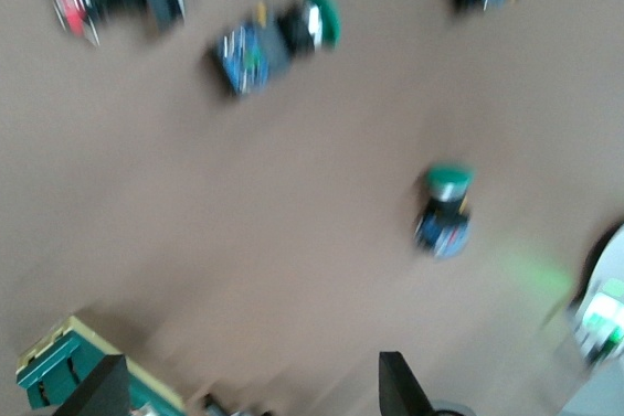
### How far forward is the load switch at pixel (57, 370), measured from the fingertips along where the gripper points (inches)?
3.8 in

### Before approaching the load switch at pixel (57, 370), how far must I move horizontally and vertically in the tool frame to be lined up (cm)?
left: 12.9 cm / down: 5.6 cm

